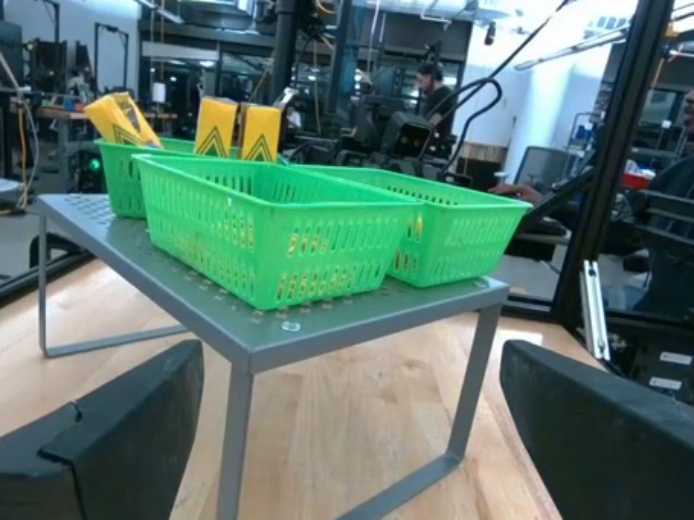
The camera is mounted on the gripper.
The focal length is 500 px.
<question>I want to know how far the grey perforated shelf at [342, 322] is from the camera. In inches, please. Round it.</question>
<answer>10 in</answer>
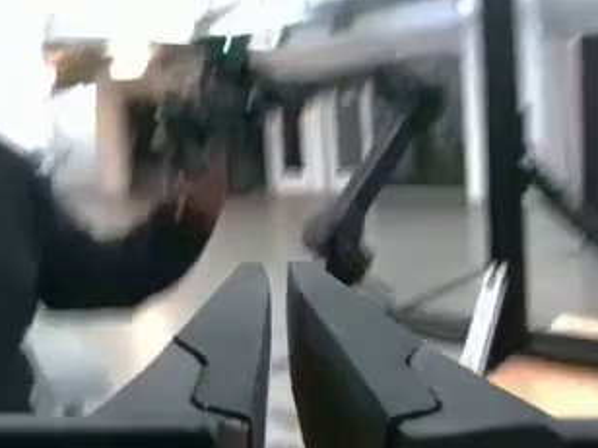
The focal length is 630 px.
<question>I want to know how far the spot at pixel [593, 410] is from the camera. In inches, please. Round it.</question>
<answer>26 in</answer>
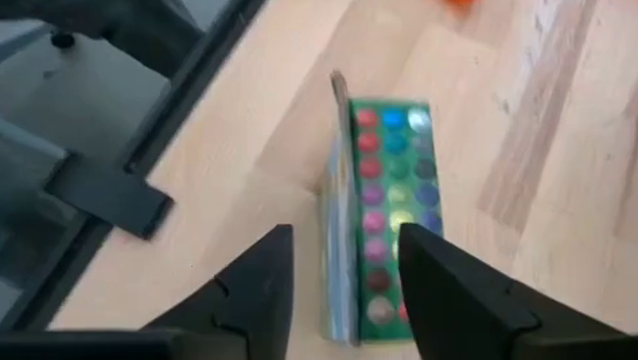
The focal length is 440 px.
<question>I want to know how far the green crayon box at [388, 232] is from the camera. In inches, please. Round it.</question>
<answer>5 in</answer>
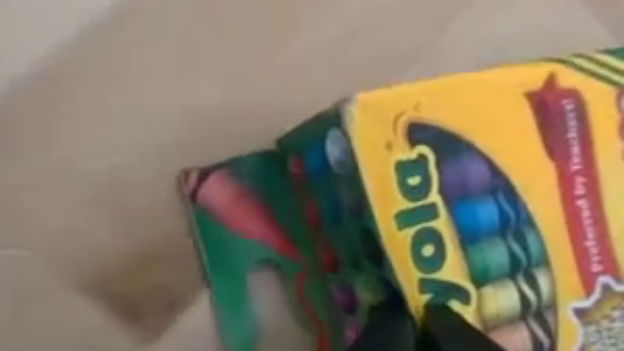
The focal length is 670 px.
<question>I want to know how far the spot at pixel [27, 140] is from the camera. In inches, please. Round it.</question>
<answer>4 in</answer>
